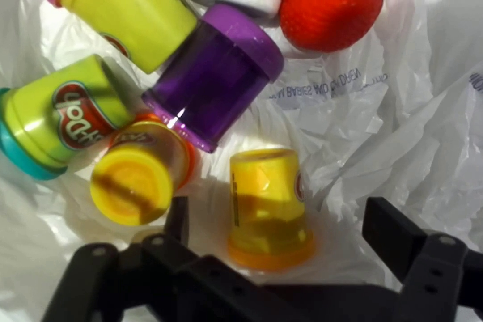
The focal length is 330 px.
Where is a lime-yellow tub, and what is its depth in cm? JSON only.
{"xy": [146, 31], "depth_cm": 13.6}
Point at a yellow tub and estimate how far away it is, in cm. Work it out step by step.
Position in the image: (266, 201)
Opposite edges: (231, 213), (304, 206)
Apparent span = √((304 − 231)² + (213 − 206)²) = 73 px
True span ≈ 4.0 cm
Depth = focal length × true span ÷ apparent span = 330 × 4.0 ÷ 73 = 18.1 cm
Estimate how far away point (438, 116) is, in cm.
17.4
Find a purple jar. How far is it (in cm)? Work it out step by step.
Position in the image: (214, 80)
Opposite edges: (176, 119), (258, 25)
Apparent span = √((258 − 176)² + (119 − 25)²) = 125 px
True span ≈ 5.2 cm
Depth = focal length × true span ÷ apparent span = 330 × 5.2 ÷ 125 = 13.7 cm
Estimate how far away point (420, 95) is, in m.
0.175
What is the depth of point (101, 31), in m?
0.140
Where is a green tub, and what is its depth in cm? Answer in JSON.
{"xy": [35, 120], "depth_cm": 14.5}
